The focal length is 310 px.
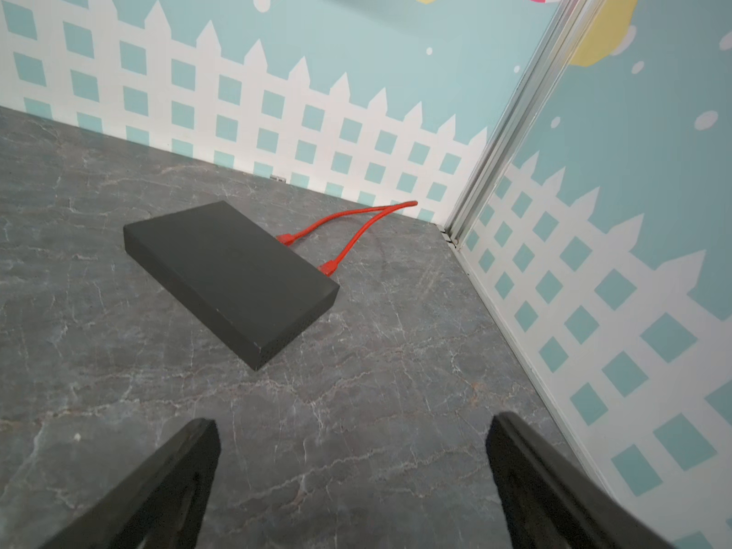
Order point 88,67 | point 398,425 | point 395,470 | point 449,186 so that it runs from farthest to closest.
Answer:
point 449,186 > point 88,67 > point 398,425 > point 395,470

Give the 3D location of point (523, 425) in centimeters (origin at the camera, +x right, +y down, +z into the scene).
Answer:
(4.3, 3.9, 8.8)

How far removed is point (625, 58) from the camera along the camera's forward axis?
35.4 cm

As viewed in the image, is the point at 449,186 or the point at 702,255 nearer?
the point at 702,255

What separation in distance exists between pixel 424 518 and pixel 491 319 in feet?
0.78

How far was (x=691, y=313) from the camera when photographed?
0.27 metres

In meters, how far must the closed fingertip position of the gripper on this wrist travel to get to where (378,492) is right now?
0.12

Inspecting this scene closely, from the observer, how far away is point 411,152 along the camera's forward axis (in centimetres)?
50.6

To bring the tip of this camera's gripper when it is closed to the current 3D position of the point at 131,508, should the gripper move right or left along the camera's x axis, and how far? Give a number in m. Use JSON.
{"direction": "left", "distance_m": 0.044}

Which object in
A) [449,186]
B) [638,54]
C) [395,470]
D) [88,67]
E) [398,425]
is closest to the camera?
[395,470]

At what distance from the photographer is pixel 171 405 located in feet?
0.61

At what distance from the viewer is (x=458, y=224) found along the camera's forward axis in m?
0.57

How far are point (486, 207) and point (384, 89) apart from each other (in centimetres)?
24.8

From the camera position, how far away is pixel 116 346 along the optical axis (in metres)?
0.20

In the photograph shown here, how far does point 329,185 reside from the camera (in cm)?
51.5

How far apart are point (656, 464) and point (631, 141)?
0.29m

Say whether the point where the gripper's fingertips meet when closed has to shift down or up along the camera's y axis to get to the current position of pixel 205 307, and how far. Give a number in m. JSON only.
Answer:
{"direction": "up", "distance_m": 0.026}

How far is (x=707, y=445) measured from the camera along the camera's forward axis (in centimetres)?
25.0

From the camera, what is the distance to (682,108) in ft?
0.98

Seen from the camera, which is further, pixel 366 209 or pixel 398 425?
pixel 366 209

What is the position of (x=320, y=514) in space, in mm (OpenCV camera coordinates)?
(-26, 124, 173)

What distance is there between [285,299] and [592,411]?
328 mm

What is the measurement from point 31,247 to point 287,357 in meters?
0.22

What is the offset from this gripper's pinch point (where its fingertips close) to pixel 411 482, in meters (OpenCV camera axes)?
(0.033, 0.077, 0.108)

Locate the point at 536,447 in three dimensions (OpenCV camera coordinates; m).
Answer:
(0.042, 0.040, 0.079)

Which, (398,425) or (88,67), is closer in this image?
(398,425)

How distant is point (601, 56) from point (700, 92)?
0.14 m
